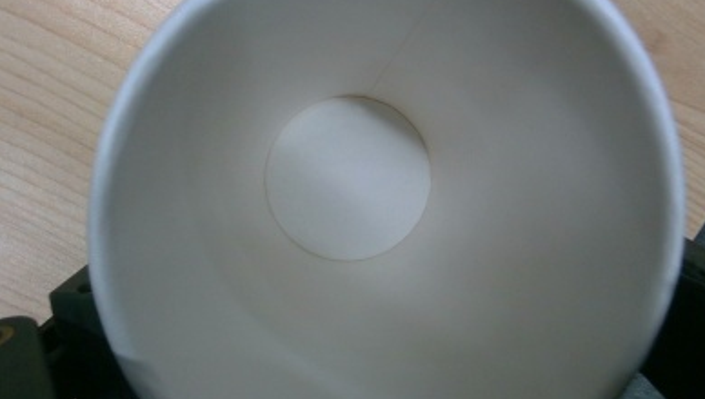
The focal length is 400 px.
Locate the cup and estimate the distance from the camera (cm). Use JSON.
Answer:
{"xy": [378, 200], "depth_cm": 13.8}

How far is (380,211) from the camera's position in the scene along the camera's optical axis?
140mm

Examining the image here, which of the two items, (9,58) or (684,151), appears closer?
(9,58)

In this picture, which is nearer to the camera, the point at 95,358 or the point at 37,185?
the point at 95,358

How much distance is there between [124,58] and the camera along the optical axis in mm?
134

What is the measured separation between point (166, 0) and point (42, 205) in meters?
0.084

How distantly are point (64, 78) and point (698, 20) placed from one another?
234 millimetres

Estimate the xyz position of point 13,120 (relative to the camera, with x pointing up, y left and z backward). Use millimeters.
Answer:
(27, 116, -134)

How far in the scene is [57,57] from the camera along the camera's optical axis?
132mm

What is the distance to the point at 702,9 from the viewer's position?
0.149 metres

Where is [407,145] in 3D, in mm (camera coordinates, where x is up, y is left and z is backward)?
(18, -18, -131)

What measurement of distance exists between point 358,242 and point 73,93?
11.1cm

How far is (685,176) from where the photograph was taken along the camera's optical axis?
0.525 feet

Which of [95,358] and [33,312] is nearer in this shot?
[95,358]

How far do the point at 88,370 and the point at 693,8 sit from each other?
0.710ft

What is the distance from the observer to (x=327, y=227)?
0.138 meters

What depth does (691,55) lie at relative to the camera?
151mm

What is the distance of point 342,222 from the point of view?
5.47 inches
